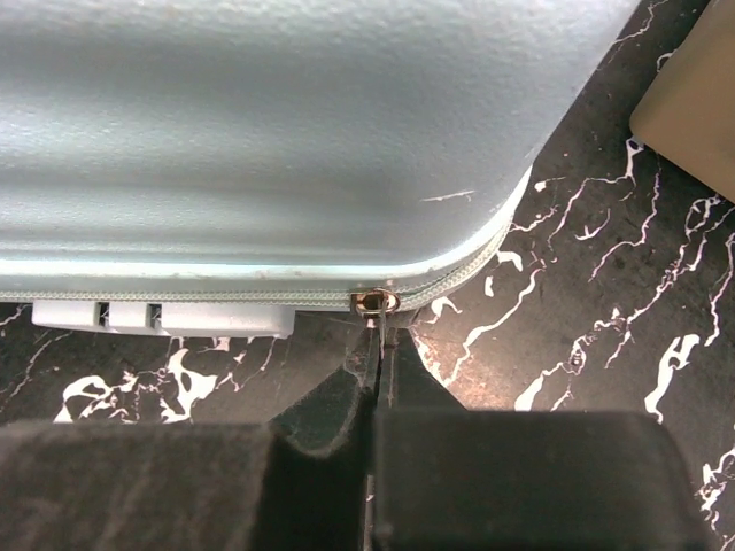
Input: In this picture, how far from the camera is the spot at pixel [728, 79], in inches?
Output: Around 8.1 in.
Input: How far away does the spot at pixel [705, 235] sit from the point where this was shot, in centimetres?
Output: Around 27.6 cm.
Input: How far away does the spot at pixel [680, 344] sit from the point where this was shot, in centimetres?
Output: Around 26.4 cm.
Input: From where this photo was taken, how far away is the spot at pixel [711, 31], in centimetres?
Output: Around 20.3 cm.
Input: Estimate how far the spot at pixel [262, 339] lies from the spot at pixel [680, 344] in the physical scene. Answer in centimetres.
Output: Around 23.0 cm.
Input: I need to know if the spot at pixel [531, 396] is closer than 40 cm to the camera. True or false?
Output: True.
